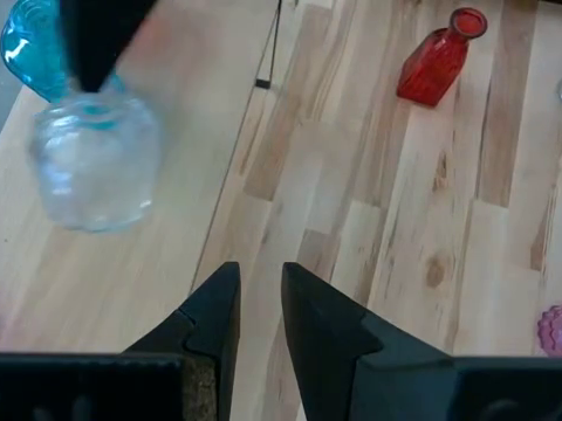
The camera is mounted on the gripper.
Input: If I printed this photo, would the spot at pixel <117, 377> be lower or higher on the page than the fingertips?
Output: lower
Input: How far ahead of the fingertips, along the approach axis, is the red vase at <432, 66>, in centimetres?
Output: 36.2
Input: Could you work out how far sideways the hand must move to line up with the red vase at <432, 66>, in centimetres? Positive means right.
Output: +21.7
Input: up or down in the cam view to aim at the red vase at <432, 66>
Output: up
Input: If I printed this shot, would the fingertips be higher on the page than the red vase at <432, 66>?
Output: no
